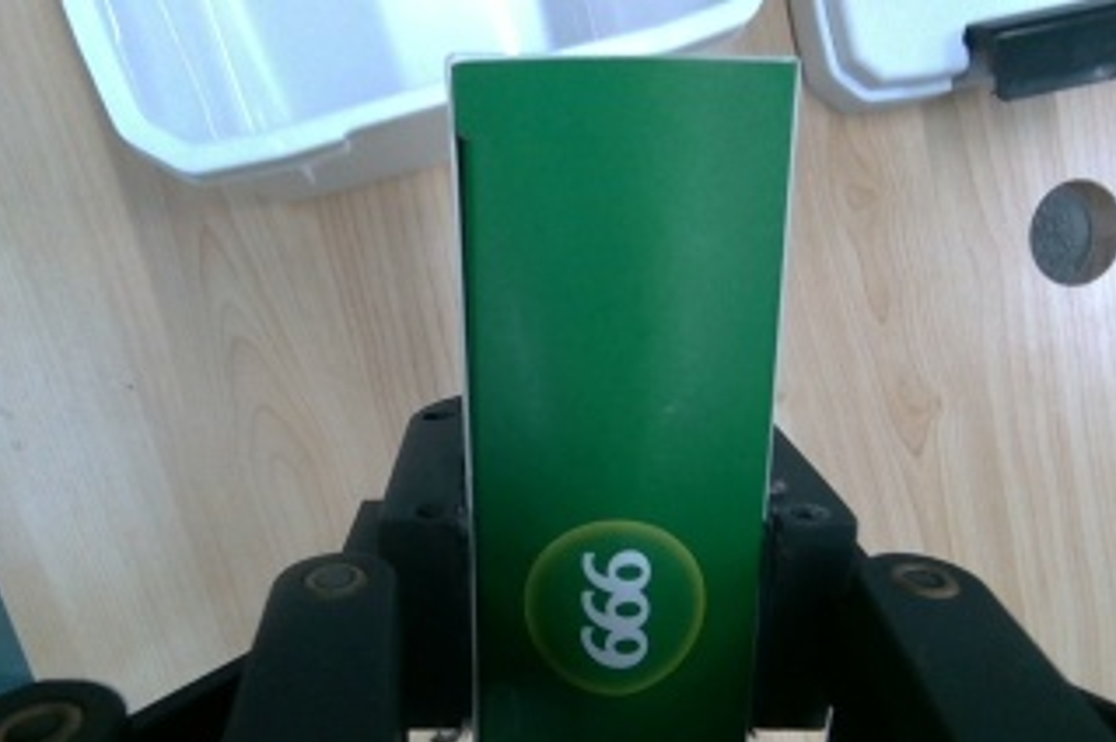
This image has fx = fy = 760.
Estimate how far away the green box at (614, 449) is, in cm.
7.2
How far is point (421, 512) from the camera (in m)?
0.079
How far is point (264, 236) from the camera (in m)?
0.312
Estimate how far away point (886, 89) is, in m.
0.318
